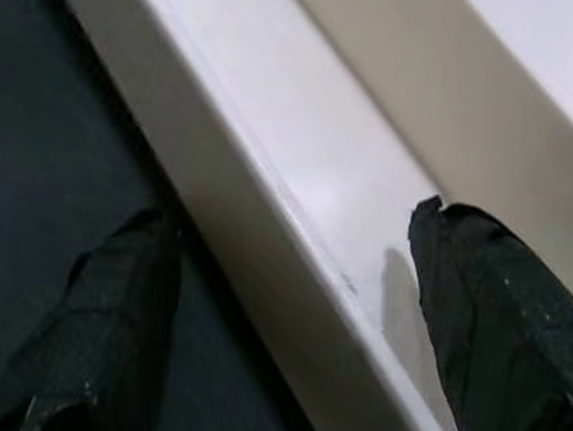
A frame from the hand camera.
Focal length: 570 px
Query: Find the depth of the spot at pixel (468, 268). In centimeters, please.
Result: 8.3 cm
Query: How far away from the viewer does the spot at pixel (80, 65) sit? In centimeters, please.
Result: 13.7 cm
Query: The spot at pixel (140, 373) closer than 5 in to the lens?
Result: Yes
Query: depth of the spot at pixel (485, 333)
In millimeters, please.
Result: 78 mm
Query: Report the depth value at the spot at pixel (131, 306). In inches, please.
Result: 2.9 in
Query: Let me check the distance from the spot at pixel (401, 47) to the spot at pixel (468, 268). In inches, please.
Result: 3.4 in
